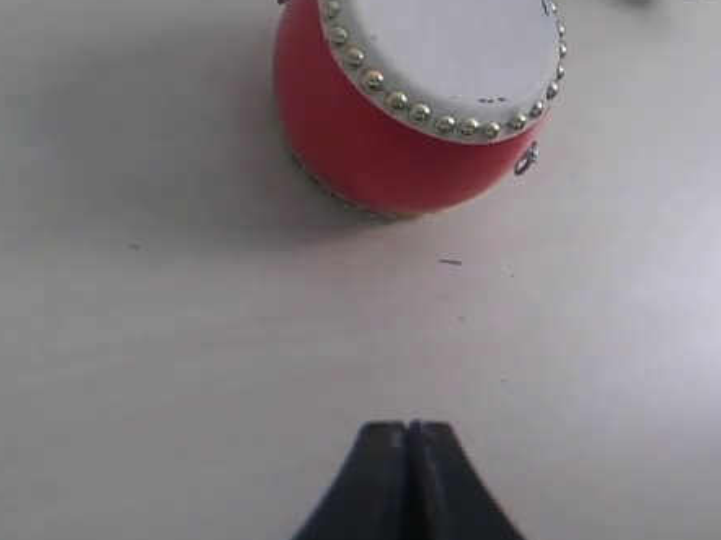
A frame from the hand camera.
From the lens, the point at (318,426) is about 384 millimetres away.
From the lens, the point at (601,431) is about 432 millimetres away.
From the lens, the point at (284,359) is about 390 millimetres away.
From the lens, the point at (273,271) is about 403 millimetres away.
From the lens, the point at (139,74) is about 415 millimetres away.
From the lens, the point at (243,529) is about 359 millimetres away.
